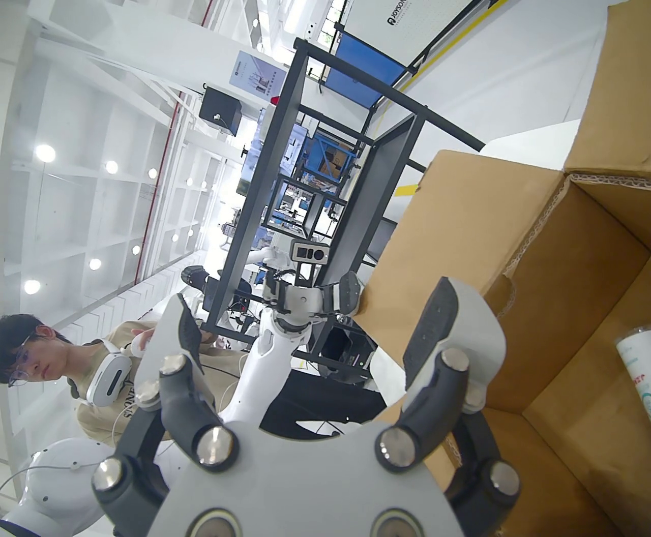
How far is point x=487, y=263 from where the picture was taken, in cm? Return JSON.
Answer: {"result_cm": 20.4}
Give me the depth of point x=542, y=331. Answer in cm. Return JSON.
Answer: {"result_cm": 23.0}
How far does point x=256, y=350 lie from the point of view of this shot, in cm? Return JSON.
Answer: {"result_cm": 48.6}
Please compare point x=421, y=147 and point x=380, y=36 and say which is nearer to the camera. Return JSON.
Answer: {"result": "point x=421, y=147"}
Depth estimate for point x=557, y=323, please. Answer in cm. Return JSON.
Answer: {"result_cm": 22.8}
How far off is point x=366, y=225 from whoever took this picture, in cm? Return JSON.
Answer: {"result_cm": 71.6}
